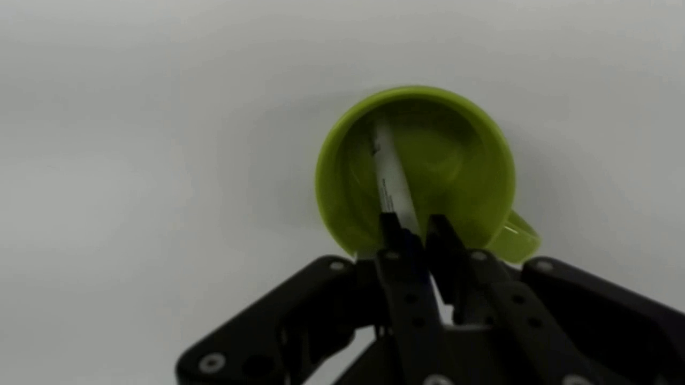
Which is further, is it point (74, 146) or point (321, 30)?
point (74, 146)

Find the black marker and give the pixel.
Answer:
(393,185)

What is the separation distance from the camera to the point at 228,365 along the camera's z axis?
3.24 inches

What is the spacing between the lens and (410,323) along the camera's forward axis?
8.9 centimetres

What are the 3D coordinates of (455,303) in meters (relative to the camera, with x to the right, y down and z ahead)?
(0.036, 0.035, 0.126)

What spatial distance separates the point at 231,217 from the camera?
0.289 metres

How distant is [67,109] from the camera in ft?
0.914

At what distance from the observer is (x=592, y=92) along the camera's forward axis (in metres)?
0.238

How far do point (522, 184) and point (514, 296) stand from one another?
180 mm

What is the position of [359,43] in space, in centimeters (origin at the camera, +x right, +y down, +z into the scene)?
(0.9, -9.5, 24.4)

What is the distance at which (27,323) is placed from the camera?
1.118ft

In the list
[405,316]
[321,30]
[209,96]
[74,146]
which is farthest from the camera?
[74,146]

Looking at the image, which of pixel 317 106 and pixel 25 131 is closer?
pixel 317 106

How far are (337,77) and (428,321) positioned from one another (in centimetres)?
19.4

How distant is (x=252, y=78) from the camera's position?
0.846ft

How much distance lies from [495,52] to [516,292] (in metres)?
0.183

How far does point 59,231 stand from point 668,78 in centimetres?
43.3

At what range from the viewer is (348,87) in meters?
0.253
